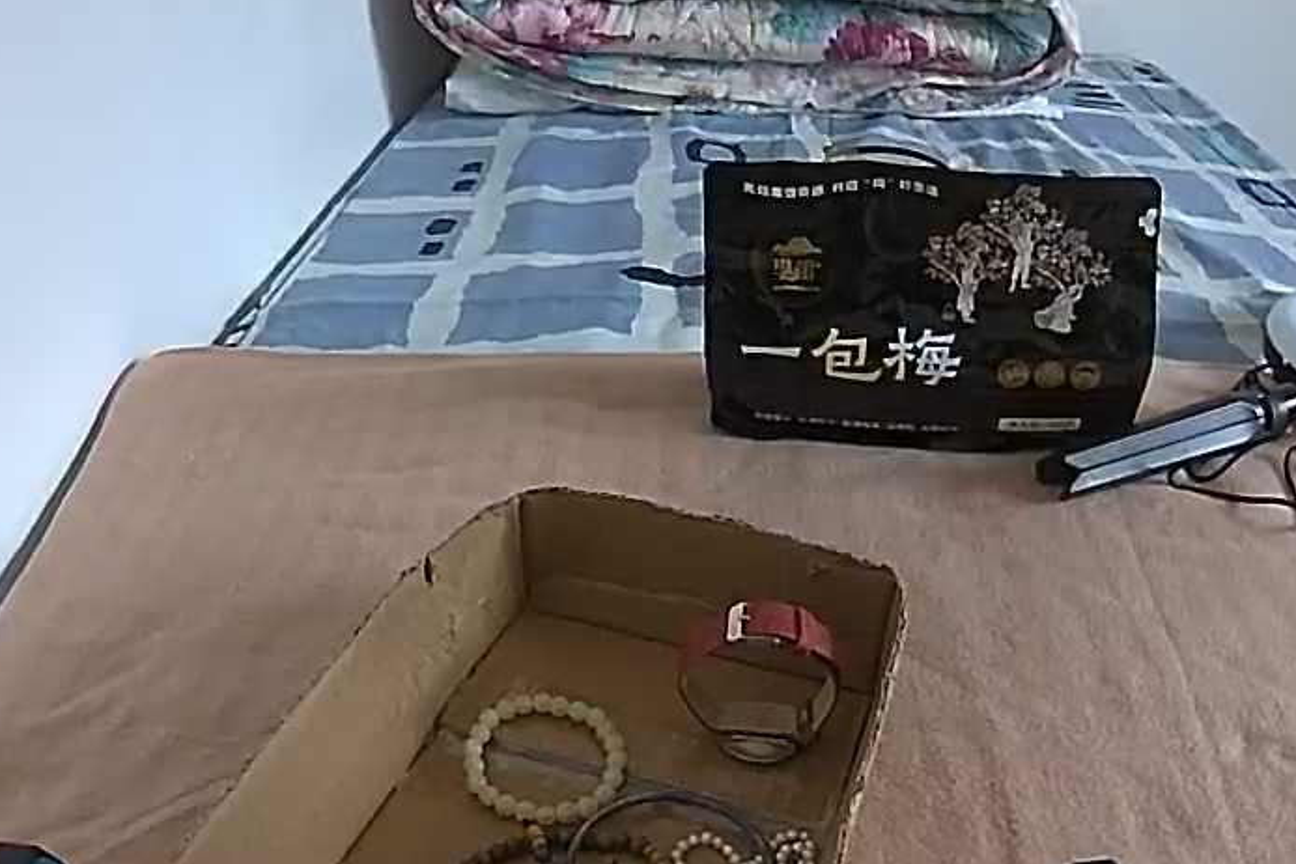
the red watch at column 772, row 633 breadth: 5.6 cm.
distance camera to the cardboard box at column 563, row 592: 48.7 cm.
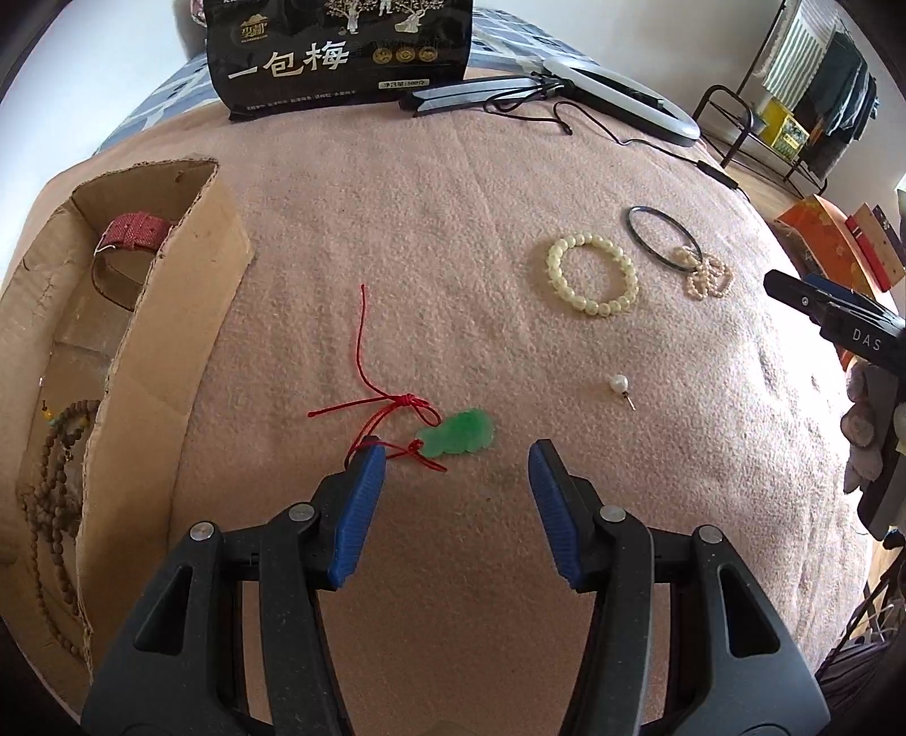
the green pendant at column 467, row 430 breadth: 1.5 cm.
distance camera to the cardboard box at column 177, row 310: 10.1 cm.
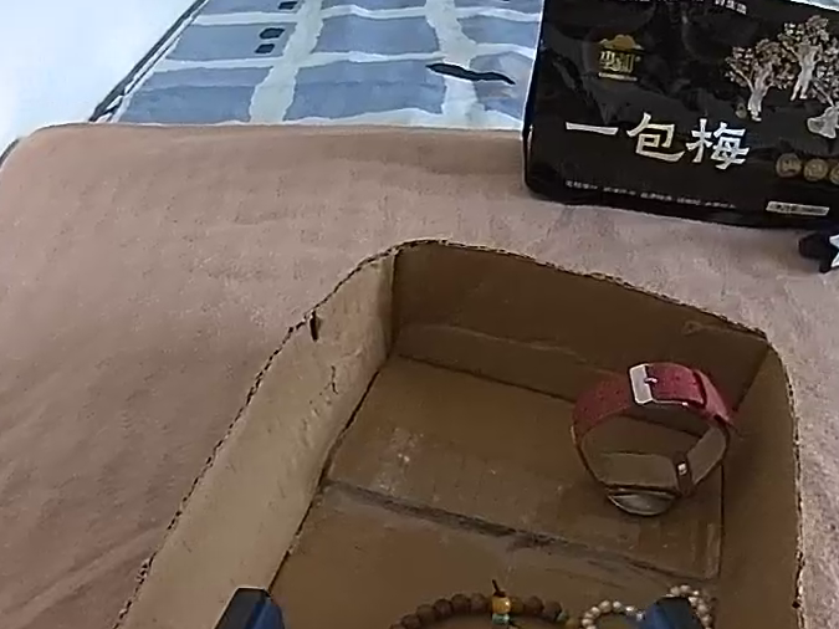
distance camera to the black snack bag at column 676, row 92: 40.6 cm.
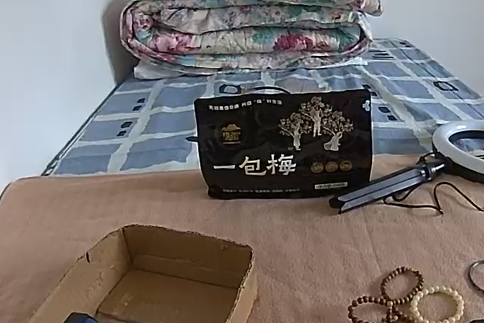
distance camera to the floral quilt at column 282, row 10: 114.9 cm.
